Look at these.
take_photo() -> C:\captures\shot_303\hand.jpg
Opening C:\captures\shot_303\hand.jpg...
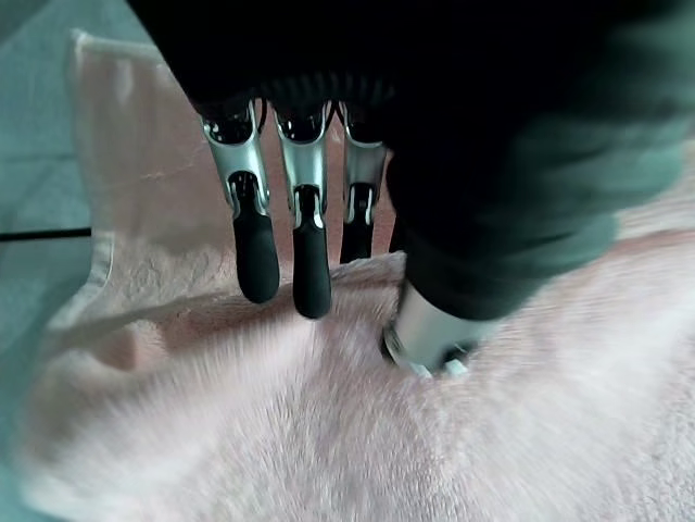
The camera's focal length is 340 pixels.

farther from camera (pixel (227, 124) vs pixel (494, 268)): Pixel (227, 124)
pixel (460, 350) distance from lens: 0.110 meters
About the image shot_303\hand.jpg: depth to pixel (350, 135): 0.125 meters
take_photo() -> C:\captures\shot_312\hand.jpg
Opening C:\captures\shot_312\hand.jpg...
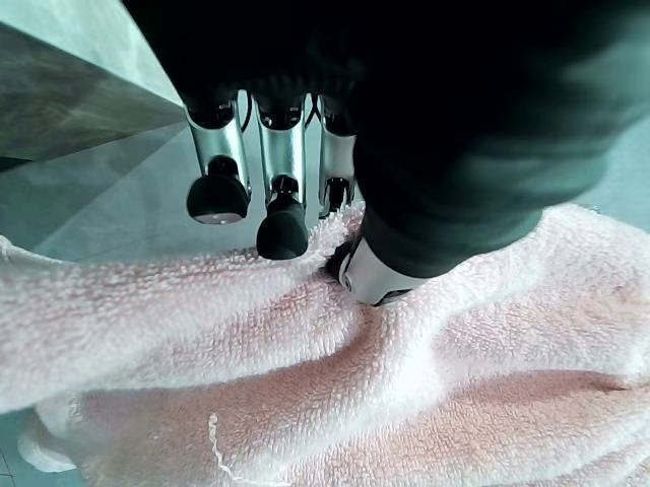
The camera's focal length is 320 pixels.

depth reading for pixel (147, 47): 0.181 meters
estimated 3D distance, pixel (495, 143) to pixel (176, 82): 0.076 meters
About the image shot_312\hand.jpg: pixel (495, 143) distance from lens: 0.049 meters
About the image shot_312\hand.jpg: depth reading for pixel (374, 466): 0.133 meters
